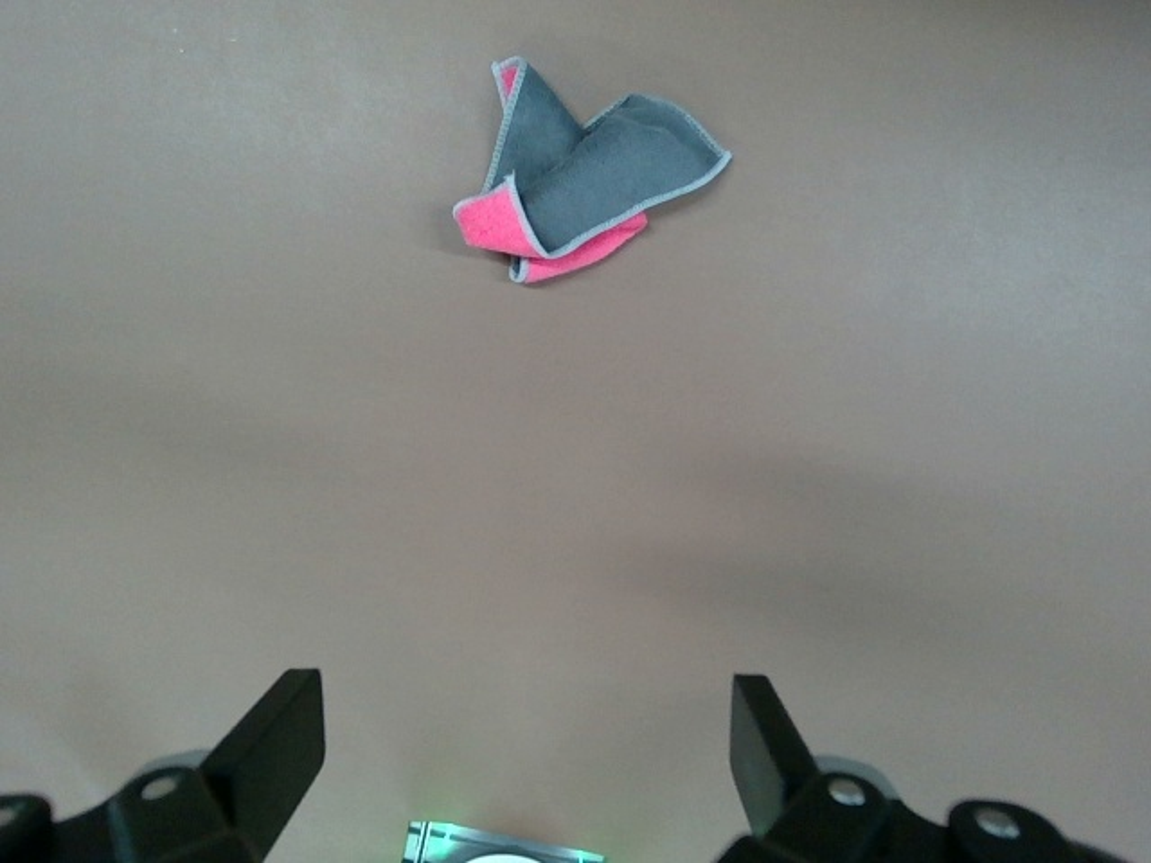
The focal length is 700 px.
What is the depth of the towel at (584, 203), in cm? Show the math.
Real size: about 12.4 cm
Endpoints: (565, 271), (613, 105)
Apparent size = sqrt((613 - 565)^2 + (271 - 105)^2) = 173 px
Depth = focal length * real size / apparent size = 700 * 12.4 / 173 = 50.2 cm
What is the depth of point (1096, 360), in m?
0.545
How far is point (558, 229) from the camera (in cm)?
48.9
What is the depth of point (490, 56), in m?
0.501
